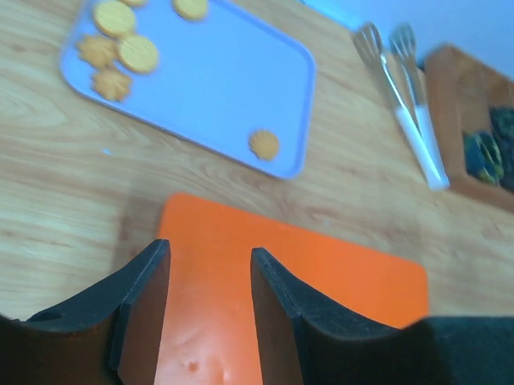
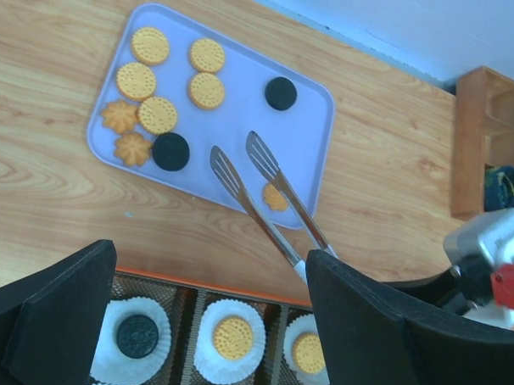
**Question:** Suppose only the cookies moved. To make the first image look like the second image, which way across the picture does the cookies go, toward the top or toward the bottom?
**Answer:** Toward the bottom.

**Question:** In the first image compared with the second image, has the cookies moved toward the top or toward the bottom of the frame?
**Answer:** Toward the top.

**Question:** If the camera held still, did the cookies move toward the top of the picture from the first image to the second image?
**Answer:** No.

